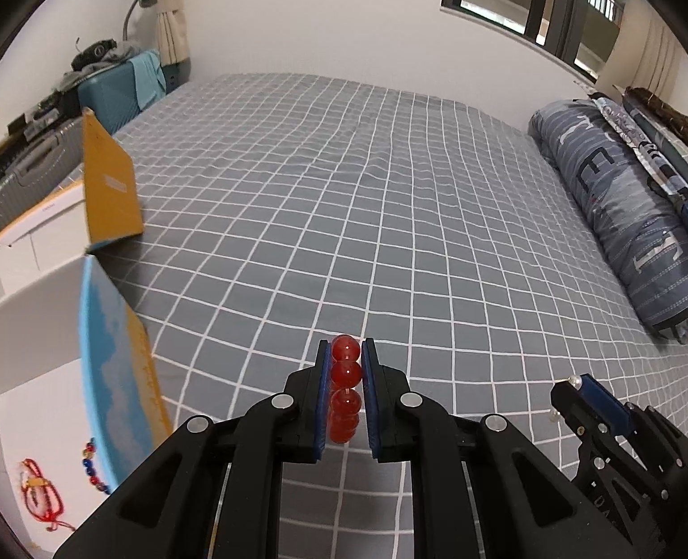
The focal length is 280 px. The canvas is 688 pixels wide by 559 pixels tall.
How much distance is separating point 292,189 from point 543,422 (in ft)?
1.586

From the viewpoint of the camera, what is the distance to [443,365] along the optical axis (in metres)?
0.256

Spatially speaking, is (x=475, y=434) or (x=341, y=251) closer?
(x=475, y=434)

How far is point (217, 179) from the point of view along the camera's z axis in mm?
431

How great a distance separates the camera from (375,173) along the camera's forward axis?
499mm

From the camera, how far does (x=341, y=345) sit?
0.121 meters

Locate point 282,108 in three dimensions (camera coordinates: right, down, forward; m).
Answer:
(-0.176, -0.486, 0.661)

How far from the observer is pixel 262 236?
13.60 inches

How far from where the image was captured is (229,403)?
0.671 ft

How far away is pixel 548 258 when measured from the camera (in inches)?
16.53

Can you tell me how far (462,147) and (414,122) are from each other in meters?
0.160

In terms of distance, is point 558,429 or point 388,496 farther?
point 558,429

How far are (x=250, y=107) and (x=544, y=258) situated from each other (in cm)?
82.9

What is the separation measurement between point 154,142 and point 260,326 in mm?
627

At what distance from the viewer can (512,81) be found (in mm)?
667

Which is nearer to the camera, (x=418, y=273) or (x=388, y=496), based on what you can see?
(x=388, y=496)

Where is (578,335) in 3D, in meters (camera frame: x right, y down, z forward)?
(0.359, 0.083, 0.301)

